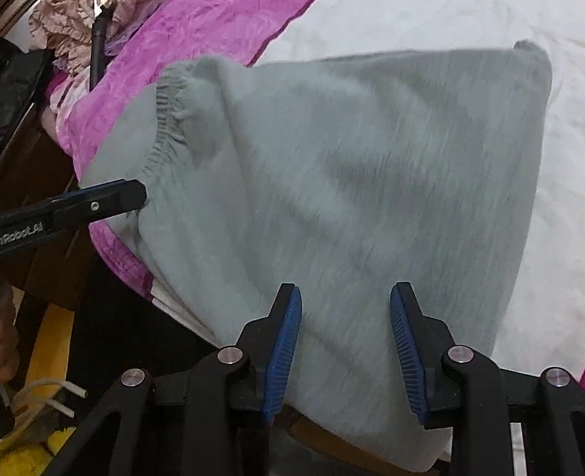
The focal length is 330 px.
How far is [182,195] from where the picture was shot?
0.208 metres

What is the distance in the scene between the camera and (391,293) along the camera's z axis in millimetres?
117

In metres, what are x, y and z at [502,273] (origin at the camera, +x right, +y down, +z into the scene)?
(0.079, 0.015, 0.108)

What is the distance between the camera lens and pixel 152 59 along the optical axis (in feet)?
1.227

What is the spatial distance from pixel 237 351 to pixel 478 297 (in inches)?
3.46

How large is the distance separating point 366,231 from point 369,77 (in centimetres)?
8.4

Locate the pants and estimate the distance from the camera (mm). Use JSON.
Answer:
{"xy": [373, 181], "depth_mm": 139}

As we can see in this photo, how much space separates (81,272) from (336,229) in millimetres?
972

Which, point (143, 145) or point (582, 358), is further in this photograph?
point (143, 145)

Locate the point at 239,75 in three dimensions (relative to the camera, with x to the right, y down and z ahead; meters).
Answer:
(-0.036, -0.098, 0.185)

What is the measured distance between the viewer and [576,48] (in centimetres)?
13.7

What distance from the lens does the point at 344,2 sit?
0.841 ft

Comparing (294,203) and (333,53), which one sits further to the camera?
(333,53)

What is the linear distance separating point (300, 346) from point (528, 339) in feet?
0.320

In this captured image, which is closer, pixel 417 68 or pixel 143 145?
pixel 417 68

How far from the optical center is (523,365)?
10.4 centimetres

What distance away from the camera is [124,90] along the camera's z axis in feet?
1.135

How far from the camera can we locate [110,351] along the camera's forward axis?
0.744 ft
